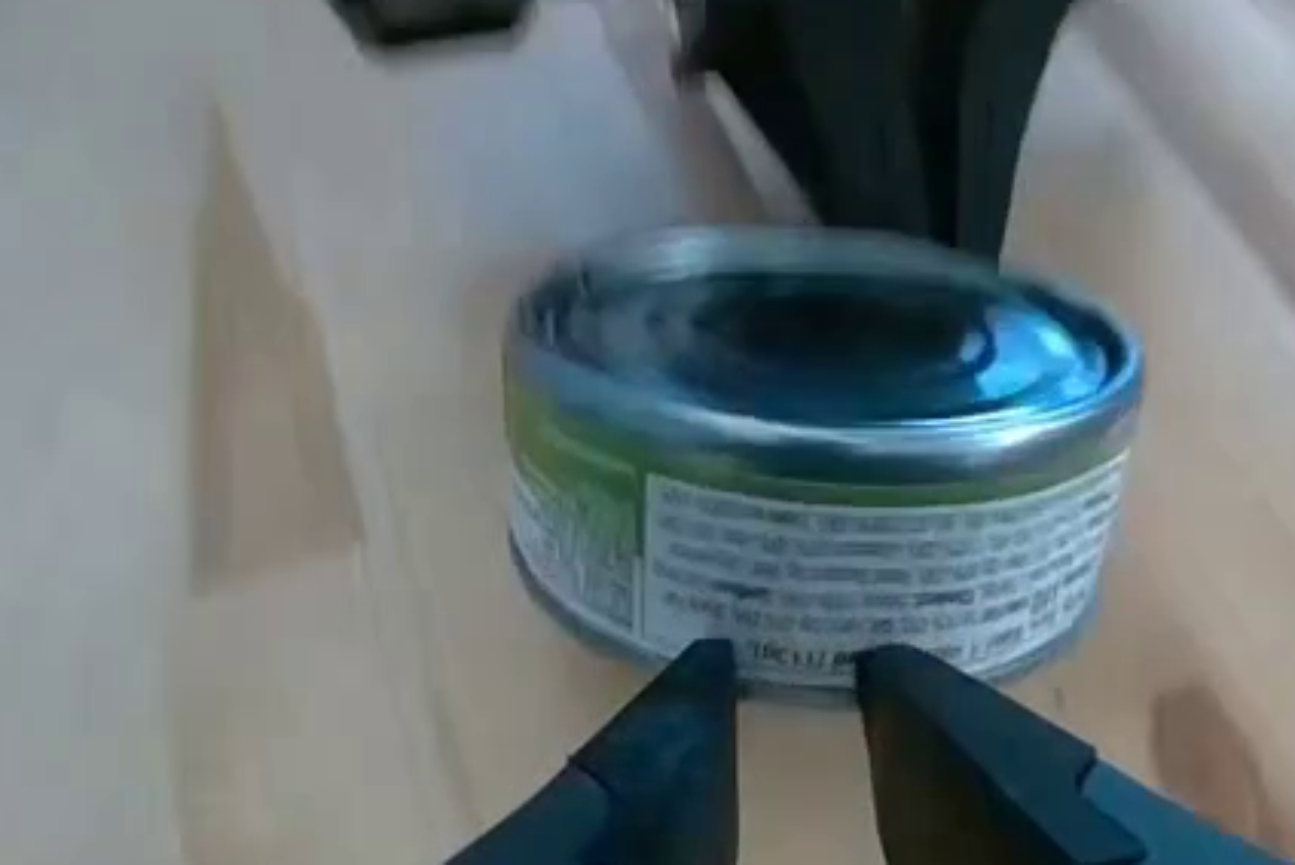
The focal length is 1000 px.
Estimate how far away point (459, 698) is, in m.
0.165
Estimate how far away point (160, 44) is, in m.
0.236
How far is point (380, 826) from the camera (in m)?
0.156
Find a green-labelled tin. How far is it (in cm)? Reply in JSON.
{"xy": [823, 411], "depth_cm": 10.8}
